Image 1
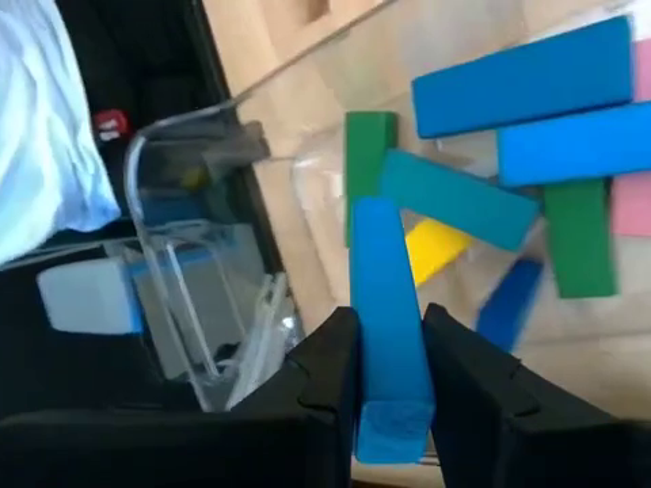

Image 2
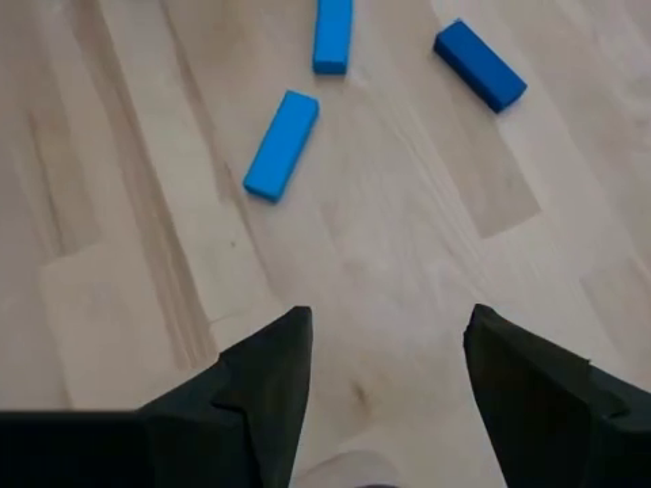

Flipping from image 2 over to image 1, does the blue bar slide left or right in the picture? right
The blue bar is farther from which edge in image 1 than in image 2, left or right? left
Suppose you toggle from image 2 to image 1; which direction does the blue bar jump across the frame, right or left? right
